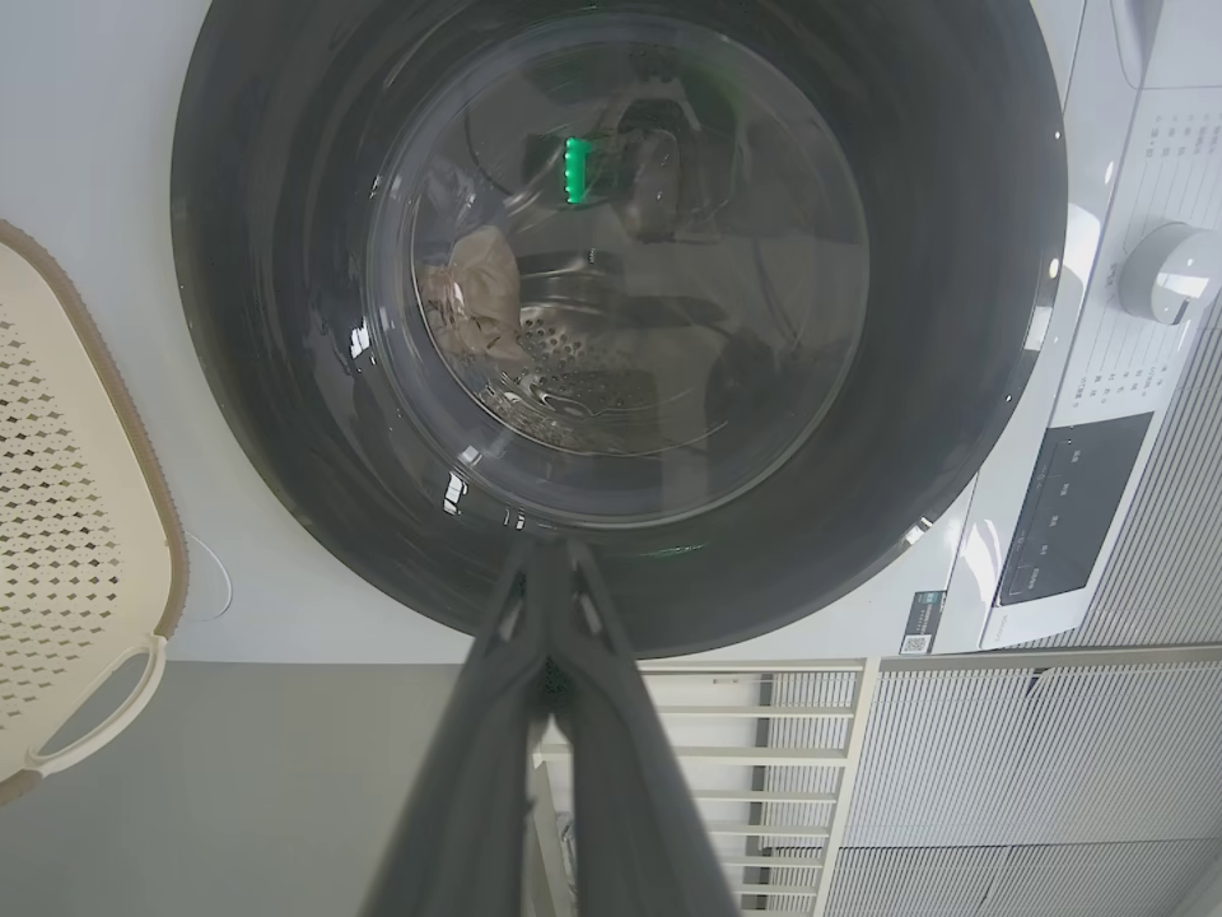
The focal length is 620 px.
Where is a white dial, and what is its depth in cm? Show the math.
Position in the image: (1174, 269)
Edge pixels: (1157, 321), (1189, 226)
Span in the image = √((1189 − 1157)² + (321 − 226)²) = 100 px
True span ≈ 5.3 cm
Depth = focal length × true span ÷ span in the image = 620 × 5.3 ÷ 100 = 32.9 cm
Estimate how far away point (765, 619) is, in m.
0.402
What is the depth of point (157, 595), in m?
0.422
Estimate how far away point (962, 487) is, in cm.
35.2
